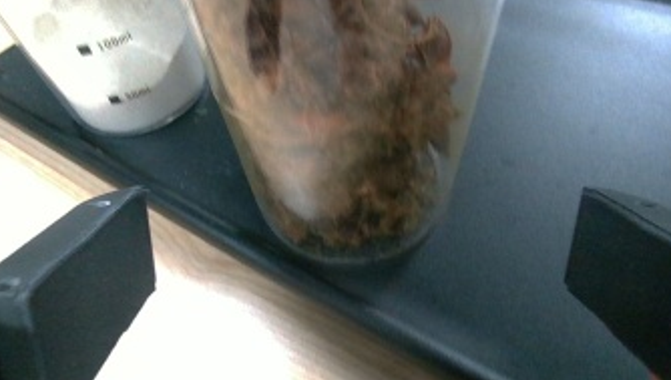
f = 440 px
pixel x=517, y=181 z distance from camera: 146 mm
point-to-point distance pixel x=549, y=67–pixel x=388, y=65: 118 mm
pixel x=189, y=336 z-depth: 134 mm
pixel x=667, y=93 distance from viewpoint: 163 mm
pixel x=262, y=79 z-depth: 85 mm
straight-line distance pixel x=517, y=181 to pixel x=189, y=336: 116 mm
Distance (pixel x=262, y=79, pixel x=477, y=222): 86 mm
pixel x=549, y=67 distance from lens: 175 mm
